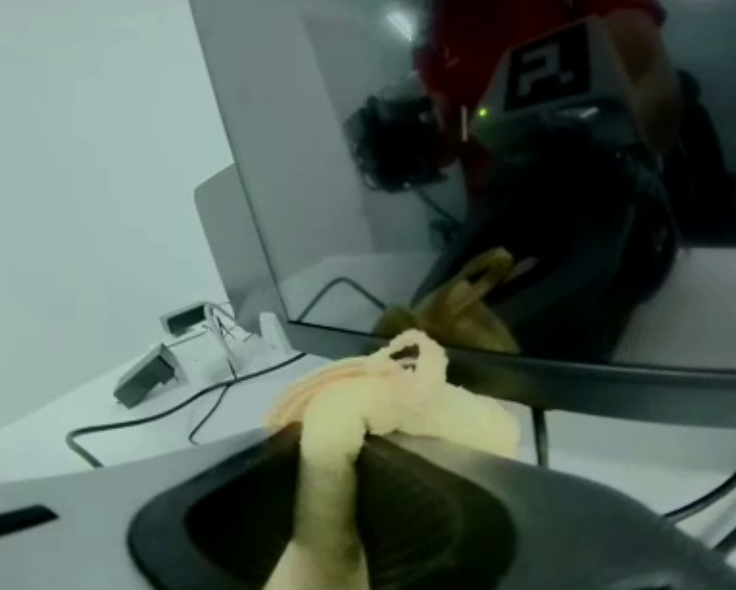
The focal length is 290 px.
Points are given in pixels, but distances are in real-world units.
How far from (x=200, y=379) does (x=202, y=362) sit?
0.048m

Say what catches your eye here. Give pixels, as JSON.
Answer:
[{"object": "yellow cloth", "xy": [371, 396]}, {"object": "monitor", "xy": [573, 89]}]

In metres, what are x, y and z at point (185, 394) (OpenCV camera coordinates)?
(-0.241, 0.139, 0.331)

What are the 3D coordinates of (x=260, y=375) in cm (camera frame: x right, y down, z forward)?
(-13.7, 10.7, 35.1)

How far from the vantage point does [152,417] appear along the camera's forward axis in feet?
0.949

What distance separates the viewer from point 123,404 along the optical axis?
304mm

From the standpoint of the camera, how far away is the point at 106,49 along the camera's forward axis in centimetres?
56.0

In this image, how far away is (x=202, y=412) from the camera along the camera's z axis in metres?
0.299

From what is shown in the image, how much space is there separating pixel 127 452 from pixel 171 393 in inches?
4.10

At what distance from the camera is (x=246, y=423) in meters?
0.276

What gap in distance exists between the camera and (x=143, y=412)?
30.4 cm

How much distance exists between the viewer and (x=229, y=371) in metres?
0.368

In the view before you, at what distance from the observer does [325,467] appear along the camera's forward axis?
8.8 cm
